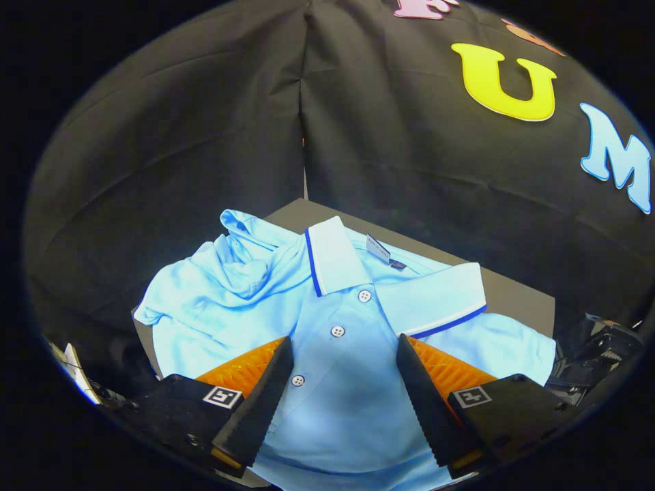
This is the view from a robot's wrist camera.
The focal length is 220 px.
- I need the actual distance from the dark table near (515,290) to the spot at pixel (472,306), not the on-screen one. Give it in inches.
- approximately 3.9 in
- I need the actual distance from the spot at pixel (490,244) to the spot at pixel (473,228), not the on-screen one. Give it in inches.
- approximately 3.7 in
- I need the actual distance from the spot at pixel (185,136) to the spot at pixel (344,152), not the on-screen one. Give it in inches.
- approximately 19.3 in
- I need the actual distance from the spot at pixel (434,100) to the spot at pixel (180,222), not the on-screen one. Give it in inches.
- approximately 32.9 in
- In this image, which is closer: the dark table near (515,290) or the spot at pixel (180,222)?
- the dark table near (515,290)
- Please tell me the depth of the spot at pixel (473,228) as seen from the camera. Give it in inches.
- approximately 24.6 in
